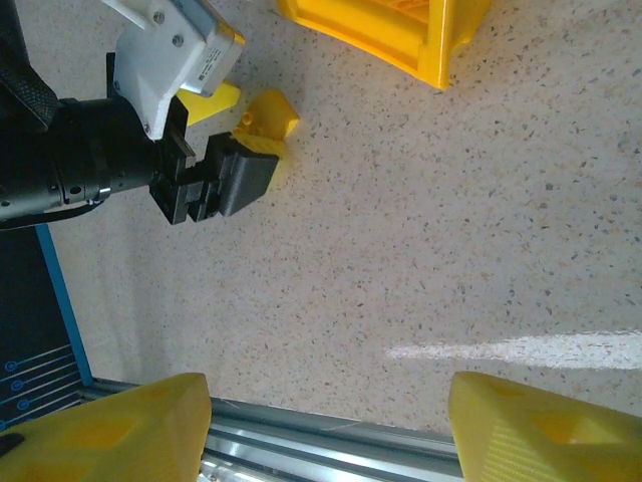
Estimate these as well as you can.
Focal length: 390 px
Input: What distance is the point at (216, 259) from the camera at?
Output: 39.6 cm
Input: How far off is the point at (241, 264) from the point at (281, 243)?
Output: 6.0 cm
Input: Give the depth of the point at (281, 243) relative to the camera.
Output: 33.3 cm
